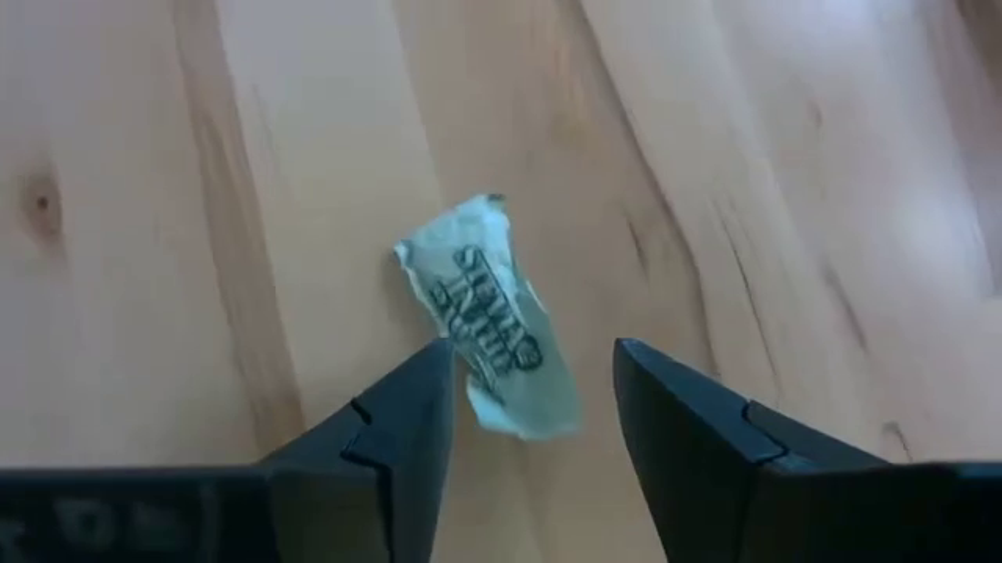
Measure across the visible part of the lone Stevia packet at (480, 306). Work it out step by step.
Real span ~ 5.6 cm
Edge pixels: (444, 212), (532, 440)
Apparent span = sqrt((532 - 444)**2 + (440 - 212)**2) = 244 px
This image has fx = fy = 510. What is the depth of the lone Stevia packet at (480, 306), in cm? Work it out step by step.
Depth = focal length * real span / apparent span = 510 * 5.6 / 244 = 11.7 cm
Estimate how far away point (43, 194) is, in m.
0.120
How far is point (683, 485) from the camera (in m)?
0.080
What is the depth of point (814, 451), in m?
0.063
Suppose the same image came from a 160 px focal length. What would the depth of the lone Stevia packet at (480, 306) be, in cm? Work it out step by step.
Depth = focal length * real span / apparent span = 160 * 5.6 / 244 = 3.7 cm
